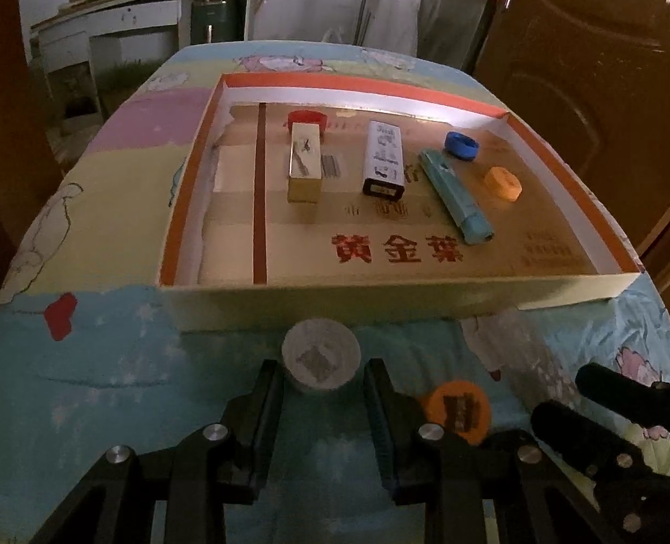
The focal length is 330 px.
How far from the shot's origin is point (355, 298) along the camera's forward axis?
0.124 m

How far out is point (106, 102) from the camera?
128.5 centimetres

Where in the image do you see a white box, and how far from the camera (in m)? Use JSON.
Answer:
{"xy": [384, 158], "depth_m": 0.203}

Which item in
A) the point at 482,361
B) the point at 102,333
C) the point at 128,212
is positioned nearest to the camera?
the point at 102,333

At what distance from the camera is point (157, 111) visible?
0.246 m

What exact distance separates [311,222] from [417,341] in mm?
83

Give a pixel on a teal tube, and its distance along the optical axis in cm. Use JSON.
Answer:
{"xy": [456, 196], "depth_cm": 19.5}

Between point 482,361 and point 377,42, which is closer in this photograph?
point 482,361

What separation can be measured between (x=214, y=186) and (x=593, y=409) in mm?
256

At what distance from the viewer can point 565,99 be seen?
22.20 inches

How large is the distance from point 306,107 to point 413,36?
126.0 centimetres

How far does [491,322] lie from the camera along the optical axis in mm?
149

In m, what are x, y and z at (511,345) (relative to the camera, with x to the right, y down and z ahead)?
(0.081, 0.033, 0.134)

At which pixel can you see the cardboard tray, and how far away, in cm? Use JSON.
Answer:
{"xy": [384, 301], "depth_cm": 12.9}

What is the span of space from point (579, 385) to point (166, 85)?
0.447 metres

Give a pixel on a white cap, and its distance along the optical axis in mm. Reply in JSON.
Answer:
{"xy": [322, 357], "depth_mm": 123}

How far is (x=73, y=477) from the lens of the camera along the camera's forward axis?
77 mm

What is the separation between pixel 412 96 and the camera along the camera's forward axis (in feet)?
0.917

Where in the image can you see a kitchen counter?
[142,11]

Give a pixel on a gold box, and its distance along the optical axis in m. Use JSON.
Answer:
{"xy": [304, 169], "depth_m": 0.175}

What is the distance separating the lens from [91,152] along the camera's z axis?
19.6 centimetres

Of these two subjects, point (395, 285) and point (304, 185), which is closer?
point (395, 285)

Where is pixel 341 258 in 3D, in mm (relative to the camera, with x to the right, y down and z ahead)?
(3, -7, 165)
